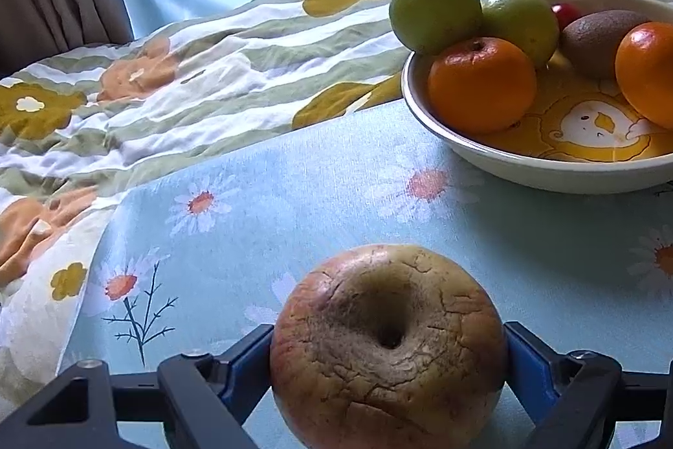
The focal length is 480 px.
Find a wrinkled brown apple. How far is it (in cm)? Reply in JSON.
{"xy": [388, 346], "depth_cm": 12.4}
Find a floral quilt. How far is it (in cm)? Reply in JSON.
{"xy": [28, 162], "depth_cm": 82.7}
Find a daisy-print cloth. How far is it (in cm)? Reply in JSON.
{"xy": [643, 278], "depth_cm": 18.0}
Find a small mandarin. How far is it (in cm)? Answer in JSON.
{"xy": [481, 83], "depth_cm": 23.3}
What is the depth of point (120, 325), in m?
0.237
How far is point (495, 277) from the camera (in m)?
0.202
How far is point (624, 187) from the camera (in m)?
0.191
